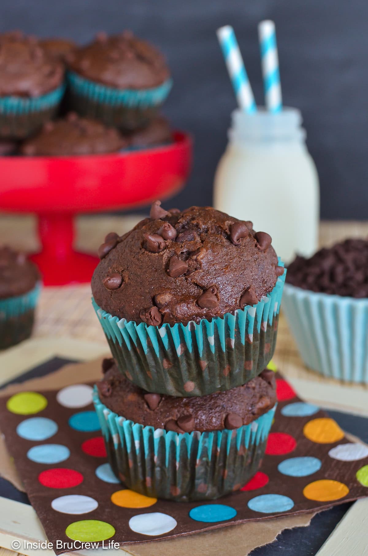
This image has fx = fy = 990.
From the image, estimate how long the muffin top located at <183, 267> really is. Answer in a sentence.
=> Measured along its longest side, the muffin top located at <183, 267> is about 68 millimetres.
teleop here, will the glass milk bottle located at <270, 180> fit between the pads at 100 millimetres open? Write 1 for yes and 0 for no.
=> 1
Depth of the muffin top located at <183, 267> from the viewer? Answer in a sentence.
=> Seen from the camera, the muffin top located at <183, 267> lies at a depth of 352 millimetres.
which is deeper the pleated paper liner located at <195, 349> or the blue striped paper straw located at <270, 66>
Answer in a sentence.
=> Of the pleated paper liner located at <195, 349> and the blue striped paper straw located at <270, 66>, the one sitting further away is the blue striped paper straw.
So how far away from us is the glass milk bottle located at <270, 180> in this picture? Answer in a sentence.
=> Relative to the camera, the glass milk bottle located at <270, 180> sits at a depth of 610 millimetres.
